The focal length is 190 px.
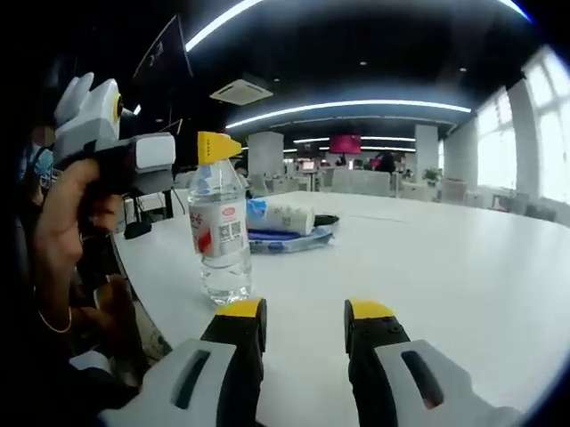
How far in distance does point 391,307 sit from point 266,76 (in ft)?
13.024

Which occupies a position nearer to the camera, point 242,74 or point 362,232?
point 362,232

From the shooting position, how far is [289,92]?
3.486 meters

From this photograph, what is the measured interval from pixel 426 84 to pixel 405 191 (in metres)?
2.238

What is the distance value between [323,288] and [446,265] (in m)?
0.222

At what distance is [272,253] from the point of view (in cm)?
32.0

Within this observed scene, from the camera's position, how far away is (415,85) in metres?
2.471

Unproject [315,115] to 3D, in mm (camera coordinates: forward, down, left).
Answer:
(4364, -2680, -364)

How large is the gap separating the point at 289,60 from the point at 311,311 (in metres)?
3.512

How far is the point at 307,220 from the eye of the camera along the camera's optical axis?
34.1 centimetres

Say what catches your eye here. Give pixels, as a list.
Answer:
- water bottle (223, 233)

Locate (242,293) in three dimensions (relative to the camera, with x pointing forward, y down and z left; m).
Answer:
(0.178, 0.077, 0.061)

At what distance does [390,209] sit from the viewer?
2.374 feet

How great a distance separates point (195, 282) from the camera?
0.730 ft

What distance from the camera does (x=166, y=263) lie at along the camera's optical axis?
0.262 metres

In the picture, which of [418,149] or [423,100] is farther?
[418,149]

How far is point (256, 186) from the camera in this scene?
132.74 inches

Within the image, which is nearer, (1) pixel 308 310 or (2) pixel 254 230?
(1) pixel 308 310
